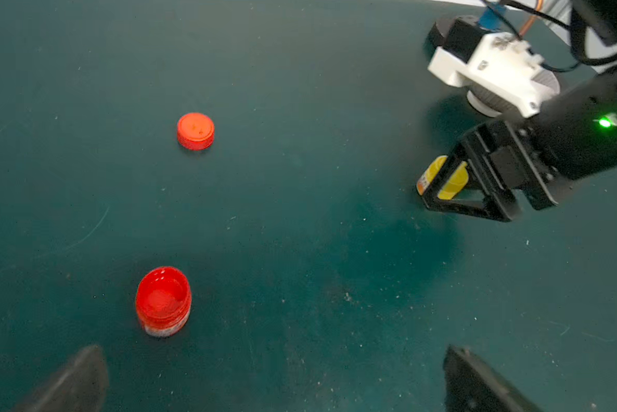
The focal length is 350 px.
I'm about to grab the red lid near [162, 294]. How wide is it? 32 mm
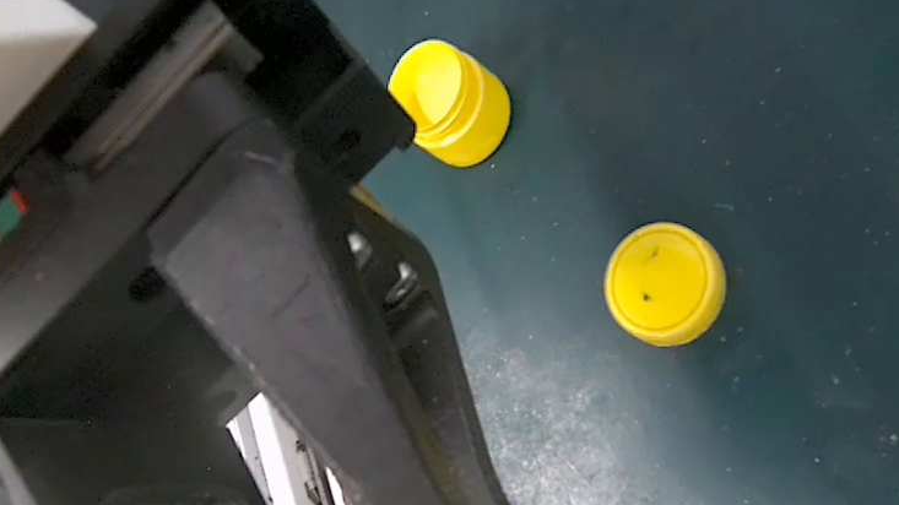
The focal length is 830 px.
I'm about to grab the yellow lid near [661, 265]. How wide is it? 34 mm
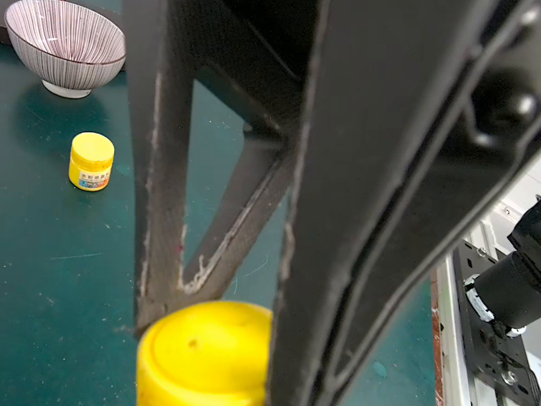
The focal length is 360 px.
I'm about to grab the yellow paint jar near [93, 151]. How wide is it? 32 mm
